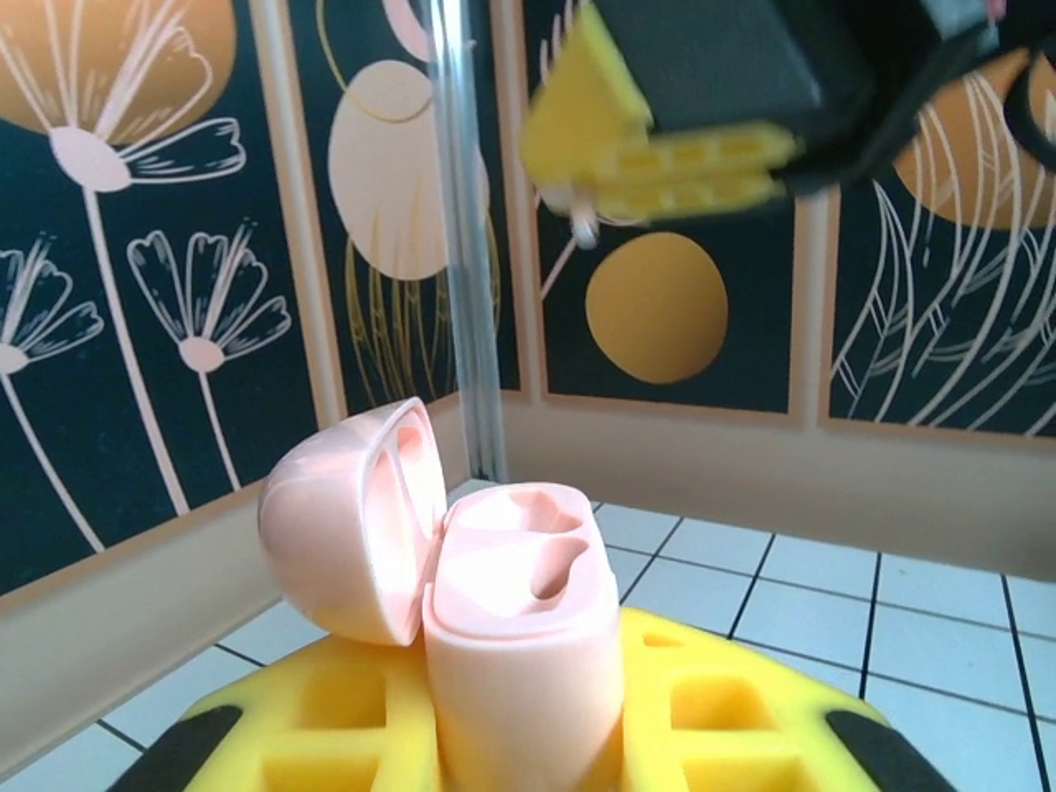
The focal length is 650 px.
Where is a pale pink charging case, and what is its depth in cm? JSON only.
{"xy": [525, 636], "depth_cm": 6.0}
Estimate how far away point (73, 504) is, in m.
0.497
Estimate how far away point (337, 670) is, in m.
0.072
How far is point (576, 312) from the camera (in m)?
0.832
